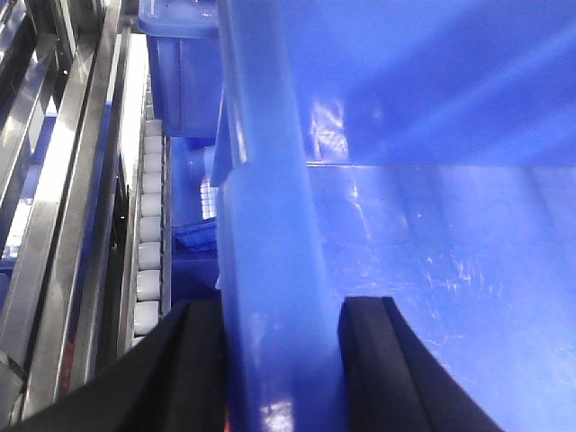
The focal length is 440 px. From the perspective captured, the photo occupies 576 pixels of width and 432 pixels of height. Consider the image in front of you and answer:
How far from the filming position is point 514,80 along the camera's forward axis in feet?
0.862

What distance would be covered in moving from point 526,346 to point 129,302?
345 mm

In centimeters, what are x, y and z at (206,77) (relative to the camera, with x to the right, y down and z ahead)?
(-7.7, -13.4, 50.2)

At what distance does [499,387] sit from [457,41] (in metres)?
0.205

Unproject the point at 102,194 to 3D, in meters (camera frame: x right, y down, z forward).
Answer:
(-0.193, -0.002, 0.501)

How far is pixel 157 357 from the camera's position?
3.25 inches

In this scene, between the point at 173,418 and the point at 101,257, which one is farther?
the point at 101,257

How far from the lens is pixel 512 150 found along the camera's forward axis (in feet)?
1.079

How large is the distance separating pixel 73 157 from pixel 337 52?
39.0cm

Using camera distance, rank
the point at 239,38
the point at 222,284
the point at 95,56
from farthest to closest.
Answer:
the point at 95,56 → the point at 239,38 → the point at 222,284

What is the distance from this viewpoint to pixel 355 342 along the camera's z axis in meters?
0.086

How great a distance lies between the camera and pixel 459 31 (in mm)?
228

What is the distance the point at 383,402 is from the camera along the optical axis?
7.1cm

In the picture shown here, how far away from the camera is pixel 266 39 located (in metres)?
0.135

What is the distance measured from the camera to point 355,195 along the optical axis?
1.068 ft

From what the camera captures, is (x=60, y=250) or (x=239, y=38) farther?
(x=60, y=250)

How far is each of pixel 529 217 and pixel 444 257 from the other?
0.267ft

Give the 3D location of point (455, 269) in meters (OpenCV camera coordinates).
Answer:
(0.123, 0.050, 0.305)

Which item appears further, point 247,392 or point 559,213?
point 559,213

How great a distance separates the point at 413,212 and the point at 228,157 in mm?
162

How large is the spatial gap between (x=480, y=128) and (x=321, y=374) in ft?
0.868

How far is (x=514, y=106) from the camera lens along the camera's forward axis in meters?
0.284

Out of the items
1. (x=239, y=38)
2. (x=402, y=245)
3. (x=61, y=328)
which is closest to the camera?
(x=239, y=38)
